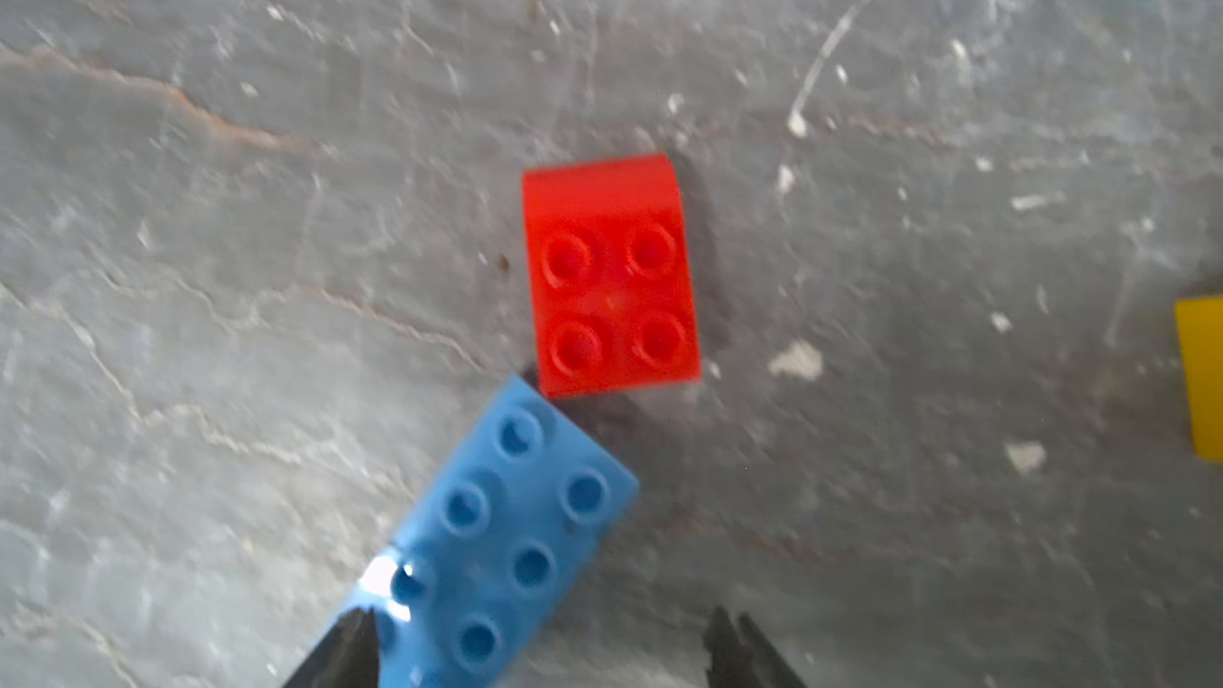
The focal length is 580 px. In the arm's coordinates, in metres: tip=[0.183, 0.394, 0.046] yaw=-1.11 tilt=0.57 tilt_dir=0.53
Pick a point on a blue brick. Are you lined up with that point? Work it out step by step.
Blue brick: pixel (497, 559)
Spot straight below the gripper: (558, 609)
Gap right in the image ≈ -0.012 m
Gap up in the image ≈ 0.008 m
Image right, in the arm's axes = (cos(yaw), sin(yaw)) = (cos(-1.11), sin(-1.11)) = (0.445, -0.896)
Image up, in the arm's axes = (-sin(yaw), cos(yaw)) = (0.896, 0.445)
Move = gap right · image right + gap up · image up = -0.012 · (0.445, -0.896) + 0.008 · (0.896, 0.445) = (0.002, 0.014) m
New position = tip + move = (0.183, 0.394) + (0.002, 0.014) = (0.185, 0.408) m
Length of the move = √(0.002² + 0.014²) = 0.014 m
Lined up (within 0.02 m)? 0.014 < 0.02, so yes
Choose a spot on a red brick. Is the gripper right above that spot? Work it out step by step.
Red brick: pixel (611, 272)
Spot straight below the gripper: (558, 609)
Gap right in the image ≈ 0.010 m
Gap up in the image ≈ 0.058 m
Image right, in the arm's axes = (cos(yaw), sin(yaw)) = (cos(-1.11), sin(-1.11)) = (0.445, -0.896)
Image up, in the arm's axes = (-sin(yaw), cos(yaw)) = (0.896, 0.445)
Move = gap right · image right + gap up · image up = 0.010 · (0.445, -0.896) + 0.058 · (0.896, 0.445) = (0.056, 0.017) m
New position = tip + move = (0.183, 0.394) + (0.056, 0.017) = (0.239, 0.411) m
Length of the move = √(0.056² + 0.017²) = 0.059 m
Lined up (within 0.02 m)? 0.059 ≥ 0.02, so no
